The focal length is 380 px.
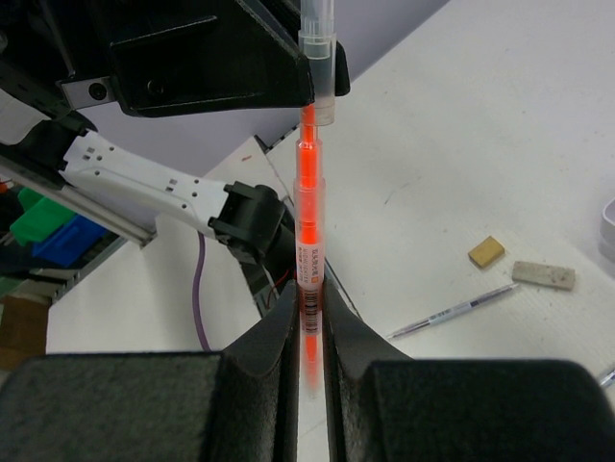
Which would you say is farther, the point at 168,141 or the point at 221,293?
the point at 168,141

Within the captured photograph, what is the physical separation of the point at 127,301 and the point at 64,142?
1.223ft

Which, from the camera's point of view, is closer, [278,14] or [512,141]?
[278,14]

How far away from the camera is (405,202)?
512 millimetres

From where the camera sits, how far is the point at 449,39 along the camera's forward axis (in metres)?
0.610

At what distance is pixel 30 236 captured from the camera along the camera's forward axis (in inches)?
35.38

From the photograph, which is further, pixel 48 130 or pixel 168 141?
pixel 168 141

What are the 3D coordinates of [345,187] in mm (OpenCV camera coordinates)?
(46, -75, 577)

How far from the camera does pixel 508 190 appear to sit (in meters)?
0.448

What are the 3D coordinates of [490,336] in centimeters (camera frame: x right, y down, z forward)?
(18.1, 10.3, 38.8)

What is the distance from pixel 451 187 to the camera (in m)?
0.488

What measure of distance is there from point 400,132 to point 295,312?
51.4 cm

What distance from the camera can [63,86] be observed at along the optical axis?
0.427ft

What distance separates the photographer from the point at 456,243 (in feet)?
1.476

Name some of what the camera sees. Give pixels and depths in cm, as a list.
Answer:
- pen (307, 192): 11.4 cm

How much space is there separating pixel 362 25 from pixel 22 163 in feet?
1.854

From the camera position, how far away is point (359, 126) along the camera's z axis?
62.0 cm

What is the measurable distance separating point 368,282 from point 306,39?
41.4 cm
